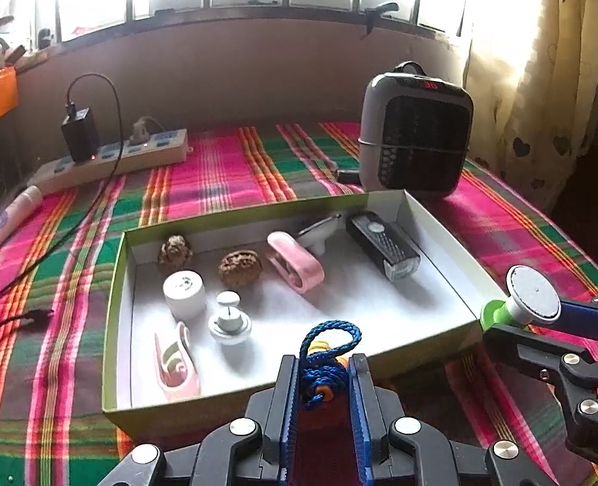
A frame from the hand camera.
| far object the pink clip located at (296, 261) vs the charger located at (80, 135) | charger |
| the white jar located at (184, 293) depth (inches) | 8 |
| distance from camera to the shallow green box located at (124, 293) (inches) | 8 |
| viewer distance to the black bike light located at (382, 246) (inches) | 9 |
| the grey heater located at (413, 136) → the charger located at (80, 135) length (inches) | 16 |
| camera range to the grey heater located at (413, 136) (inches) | 11 |
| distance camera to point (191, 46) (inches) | 18 |
